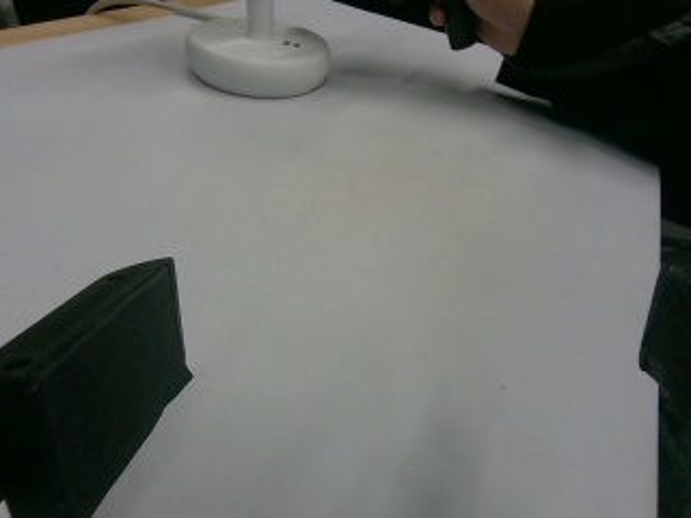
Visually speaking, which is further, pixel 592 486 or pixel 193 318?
pixel 193 318

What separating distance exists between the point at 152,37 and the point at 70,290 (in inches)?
13.35

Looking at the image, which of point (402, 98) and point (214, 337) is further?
point (402, 98)

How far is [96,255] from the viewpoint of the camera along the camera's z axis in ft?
0.722

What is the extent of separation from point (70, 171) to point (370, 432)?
0.725 feet

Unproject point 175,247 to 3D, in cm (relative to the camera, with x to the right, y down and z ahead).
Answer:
(-8.2, -0.6, 23.0)

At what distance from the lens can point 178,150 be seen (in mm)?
298

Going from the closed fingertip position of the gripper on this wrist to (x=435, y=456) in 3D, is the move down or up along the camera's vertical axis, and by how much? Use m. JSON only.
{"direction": "down", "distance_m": 0.061}

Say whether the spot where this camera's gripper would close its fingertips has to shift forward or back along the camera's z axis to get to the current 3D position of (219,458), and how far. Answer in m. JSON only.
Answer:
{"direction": "forward", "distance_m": 0.041}

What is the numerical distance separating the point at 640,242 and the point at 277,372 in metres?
0.236

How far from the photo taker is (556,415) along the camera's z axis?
0.590 ft

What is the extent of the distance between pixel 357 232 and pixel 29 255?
0.505 ft

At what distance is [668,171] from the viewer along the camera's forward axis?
1.225ft

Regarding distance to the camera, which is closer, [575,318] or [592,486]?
[592,486]

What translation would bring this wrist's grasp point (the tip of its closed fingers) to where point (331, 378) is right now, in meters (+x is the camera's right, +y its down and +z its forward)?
(-0.020, 0.039, 0.070)

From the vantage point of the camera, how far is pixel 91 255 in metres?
0.220

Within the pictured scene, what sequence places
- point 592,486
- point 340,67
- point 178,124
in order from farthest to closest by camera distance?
point 340,67 > point 178,124 > point 592,486

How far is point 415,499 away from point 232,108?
0.296 m

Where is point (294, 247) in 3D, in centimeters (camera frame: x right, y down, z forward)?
(-2.6, -0.6, 24.0)

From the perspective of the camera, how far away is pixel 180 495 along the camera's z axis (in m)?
0.144

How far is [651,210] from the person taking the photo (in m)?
0.311

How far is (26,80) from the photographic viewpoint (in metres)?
0.347

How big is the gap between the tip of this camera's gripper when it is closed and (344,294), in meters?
0.107

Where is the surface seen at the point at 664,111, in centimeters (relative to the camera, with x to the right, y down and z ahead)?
(24.4, -11.4, 34.6)

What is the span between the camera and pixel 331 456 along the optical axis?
0.158 metres

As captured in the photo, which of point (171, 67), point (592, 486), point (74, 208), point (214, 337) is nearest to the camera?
point (592, 486)

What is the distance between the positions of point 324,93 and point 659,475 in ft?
1.122
